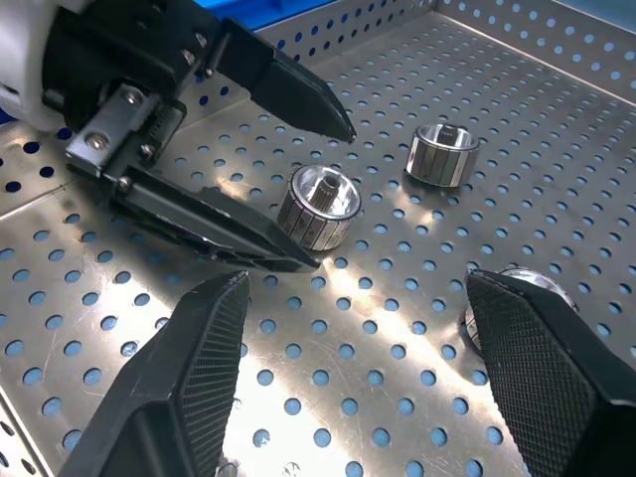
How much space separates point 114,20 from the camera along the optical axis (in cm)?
11.8

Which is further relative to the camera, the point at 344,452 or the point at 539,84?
the point at 539,84

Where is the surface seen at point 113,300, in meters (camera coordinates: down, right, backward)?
(0.026, -0.084, -0.164)

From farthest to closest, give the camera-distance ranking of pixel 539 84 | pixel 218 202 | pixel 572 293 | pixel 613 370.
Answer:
pixel 539 84
pixel 572 293
pixel 218 202
pixel 613 370

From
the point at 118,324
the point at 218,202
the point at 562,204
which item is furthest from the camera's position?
the point at 562,204

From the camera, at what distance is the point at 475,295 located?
0.100 meters

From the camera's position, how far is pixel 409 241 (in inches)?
7.99

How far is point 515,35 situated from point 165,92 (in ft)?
1.093

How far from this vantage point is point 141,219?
0.134 m

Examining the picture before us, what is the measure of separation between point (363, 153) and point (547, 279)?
12.3cm

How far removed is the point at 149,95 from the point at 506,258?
0.592ft

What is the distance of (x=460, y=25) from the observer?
36.5cm

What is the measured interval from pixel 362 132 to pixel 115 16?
16.2 centimetres

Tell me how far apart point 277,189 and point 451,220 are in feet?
0.316

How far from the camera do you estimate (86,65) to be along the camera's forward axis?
119mm

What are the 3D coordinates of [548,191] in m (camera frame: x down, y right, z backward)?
(-0.029, 0.142, -0.238)

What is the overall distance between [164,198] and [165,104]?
4.1 cm

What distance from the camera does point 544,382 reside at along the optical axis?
6.9cm

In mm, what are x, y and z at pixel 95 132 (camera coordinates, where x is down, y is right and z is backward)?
(-32, -66, -117)

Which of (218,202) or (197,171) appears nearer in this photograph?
(218,202)

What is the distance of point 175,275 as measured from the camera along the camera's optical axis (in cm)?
17.5

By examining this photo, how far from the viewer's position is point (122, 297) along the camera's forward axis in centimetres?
16.5

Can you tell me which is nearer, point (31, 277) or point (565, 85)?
point (31, 277)
